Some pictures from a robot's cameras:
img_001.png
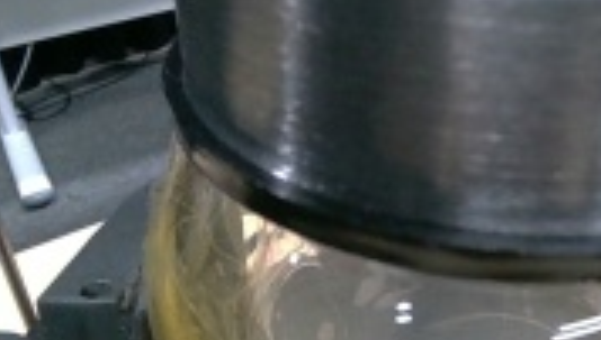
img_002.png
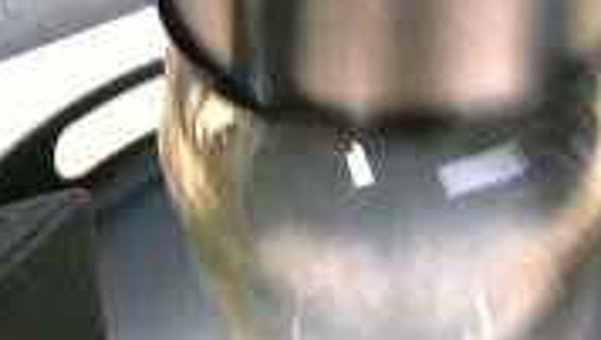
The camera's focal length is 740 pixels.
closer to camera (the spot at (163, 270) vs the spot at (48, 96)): spot at (163, 270)
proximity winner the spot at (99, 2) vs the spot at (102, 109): spot at (102, 109)
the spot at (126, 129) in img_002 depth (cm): 28
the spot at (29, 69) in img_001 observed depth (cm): 214
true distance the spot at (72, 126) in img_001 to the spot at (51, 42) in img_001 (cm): 28
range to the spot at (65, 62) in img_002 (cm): 36
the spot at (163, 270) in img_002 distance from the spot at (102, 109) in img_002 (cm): 7
